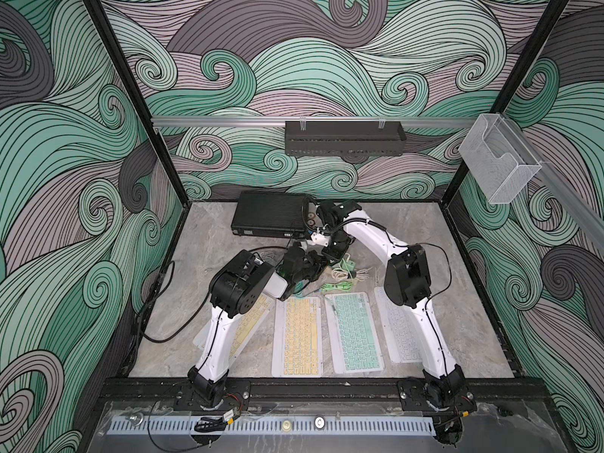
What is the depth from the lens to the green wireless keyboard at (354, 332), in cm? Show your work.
True span ≈ 24.3 cm
Opposite edges: (348, 292), (361, 373)
Span in pixels = √((361 − 348)² + (373 − 292)²) = 82 px
Focal length ≈ 270 px
Depth = focal length × true span / span in pixels = 270 × 24.3 / 82 = 80.0 cm
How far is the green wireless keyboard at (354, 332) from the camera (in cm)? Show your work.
True span ≈ 14.8 cm
Opposite edges: (331, 335), (377, 328)
Span in pixels = √((377 − 331)² + (335 − 328)²) = 47 px
Depth = focal length × true span / span in pixels = 270 × 14.8 / 47 = 85.0 cm
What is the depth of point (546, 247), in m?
0.770
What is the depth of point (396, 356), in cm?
81.4
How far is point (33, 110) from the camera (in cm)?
57.6
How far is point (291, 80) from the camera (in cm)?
89.0
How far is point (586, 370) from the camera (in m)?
0.662
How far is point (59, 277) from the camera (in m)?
0.635
